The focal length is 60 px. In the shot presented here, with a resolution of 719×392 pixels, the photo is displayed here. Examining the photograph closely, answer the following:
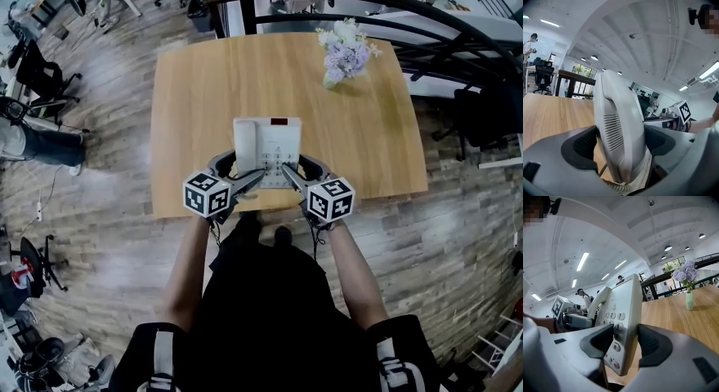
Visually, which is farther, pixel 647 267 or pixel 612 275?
pixel 612 275

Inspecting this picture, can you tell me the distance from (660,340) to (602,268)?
5.658m

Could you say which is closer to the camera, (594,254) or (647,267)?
(594,254)

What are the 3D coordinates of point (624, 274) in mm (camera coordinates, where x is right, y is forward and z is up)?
(299, 5381, 1896)

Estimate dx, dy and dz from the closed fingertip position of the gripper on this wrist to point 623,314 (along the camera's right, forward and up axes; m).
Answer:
(0.003, -0.006, 0.019)

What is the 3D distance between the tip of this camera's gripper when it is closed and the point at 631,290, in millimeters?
65

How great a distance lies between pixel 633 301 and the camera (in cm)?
10.0

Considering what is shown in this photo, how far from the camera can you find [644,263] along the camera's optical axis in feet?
14.191

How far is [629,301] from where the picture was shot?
0.102 m

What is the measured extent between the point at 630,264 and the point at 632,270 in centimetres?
60.6

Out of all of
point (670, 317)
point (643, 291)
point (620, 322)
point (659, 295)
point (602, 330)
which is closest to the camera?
point (602, 330)

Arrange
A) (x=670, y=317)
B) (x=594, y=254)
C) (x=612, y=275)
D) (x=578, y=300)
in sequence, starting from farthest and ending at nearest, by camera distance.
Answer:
(x=612, y=275)
(x=578, y=300)
(x=594, y=254)
(x=670, y=317)

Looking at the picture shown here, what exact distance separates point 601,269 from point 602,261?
1014mm

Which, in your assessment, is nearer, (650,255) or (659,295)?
(659,295)

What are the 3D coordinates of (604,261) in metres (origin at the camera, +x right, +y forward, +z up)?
(-1.319, 4.124, 2.516)

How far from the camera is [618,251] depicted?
361.6cm

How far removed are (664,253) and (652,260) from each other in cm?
148.4

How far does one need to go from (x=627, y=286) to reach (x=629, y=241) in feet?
6.428

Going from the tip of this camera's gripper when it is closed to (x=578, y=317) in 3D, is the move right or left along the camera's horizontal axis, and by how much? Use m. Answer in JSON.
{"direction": "left", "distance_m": 0.103}

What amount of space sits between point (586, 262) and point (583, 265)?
285 millimetres

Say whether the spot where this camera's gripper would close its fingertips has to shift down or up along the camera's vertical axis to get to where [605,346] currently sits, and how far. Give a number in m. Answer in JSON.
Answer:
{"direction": "down", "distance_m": 0.024}

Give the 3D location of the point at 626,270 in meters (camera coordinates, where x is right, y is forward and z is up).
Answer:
(0.470, 5.230, 2.232)

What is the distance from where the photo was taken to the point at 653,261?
16.874 feet

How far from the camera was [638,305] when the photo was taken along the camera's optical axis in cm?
10.1

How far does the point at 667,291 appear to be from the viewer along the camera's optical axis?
0.629m

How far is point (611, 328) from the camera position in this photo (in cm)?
8.8

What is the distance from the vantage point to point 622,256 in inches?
168.26
